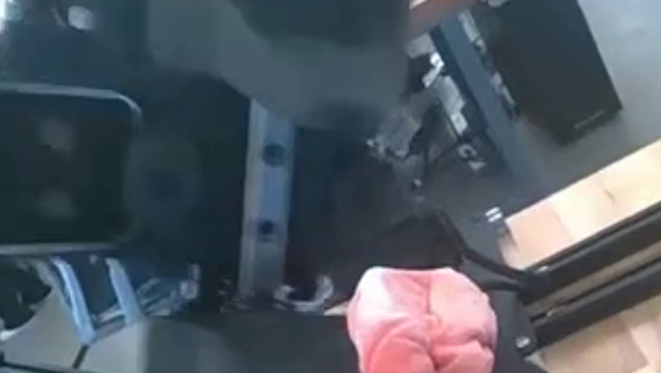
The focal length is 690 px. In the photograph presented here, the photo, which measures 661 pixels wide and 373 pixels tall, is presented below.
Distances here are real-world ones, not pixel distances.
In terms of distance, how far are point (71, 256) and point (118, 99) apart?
0.044 metres

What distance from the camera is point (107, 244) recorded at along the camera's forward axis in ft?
0.624

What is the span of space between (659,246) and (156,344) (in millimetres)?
423

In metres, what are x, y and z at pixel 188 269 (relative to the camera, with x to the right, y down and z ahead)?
(-0.040, 0.024, 0.195)

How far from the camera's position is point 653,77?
7.955ft

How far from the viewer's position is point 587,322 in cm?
48.4

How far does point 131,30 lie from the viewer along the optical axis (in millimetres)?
198

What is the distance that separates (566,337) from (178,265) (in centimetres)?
37.6

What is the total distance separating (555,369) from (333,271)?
32.7 centimetres

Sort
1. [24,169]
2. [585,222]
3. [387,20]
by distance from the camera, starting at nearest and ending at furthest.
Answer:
[387,20] < [24,169] < [585,222]

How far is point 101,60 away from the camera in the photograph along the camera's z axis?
195 mm

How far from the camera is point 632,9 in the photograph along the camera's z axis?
119.54 inches

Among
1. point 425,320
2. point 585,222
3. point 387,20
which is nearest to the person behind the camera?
point 425,320

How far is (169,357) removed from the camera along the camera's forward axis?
18.2cm

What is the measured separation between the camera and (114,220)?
191 millimetres

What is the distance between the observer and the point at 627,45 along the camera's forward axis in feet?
9.054

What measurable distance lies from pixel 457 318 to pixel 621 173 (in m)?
0.590

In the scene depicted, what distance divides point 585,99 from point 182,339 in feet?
7.829

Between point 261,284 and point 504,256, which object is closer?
point 261,284

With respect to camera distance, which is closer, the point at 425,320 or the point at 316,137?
the point at 425,320

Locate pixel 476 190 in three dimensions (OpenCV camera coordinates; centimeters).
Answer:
(48.7, 1.7, 229.6)

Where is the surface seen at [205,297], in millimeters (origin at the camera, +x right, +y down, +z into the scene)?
(-35, 32, 195)

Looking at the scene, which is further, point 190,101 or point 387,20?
point 190,101
